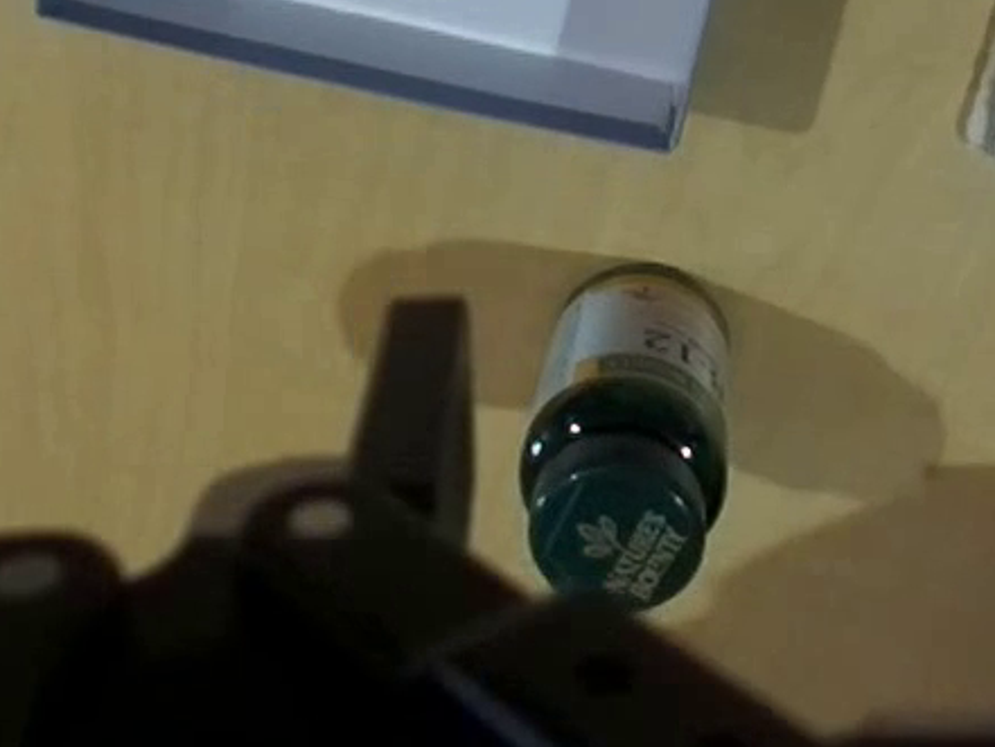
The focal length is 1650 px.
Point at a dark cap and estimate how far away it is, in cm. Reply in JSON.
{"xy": [612, 504], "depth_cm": 37.1}
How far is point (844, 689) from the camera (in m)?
0.506
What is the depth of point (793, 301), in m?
0.464
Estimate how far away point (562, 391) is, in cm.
40.0
